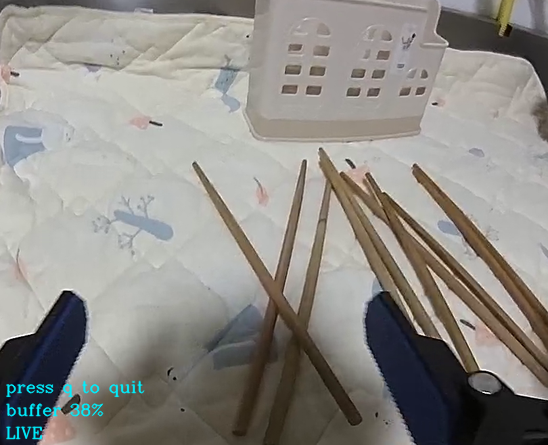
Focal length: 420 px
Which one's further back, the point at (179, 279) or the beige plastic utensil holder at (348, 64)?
the beige plastic utensil holder at (348, 64)
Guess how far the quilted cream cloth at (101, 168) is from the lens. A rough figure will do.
32 cm
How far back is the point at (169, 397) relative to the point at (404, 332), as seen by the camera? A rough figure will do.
11 cm
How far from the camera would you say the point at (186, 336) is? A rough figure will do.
23 cm
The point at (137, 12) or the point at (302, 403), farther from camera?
the point at (137, 12)
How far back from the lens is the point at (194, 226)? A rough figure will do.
29 cm
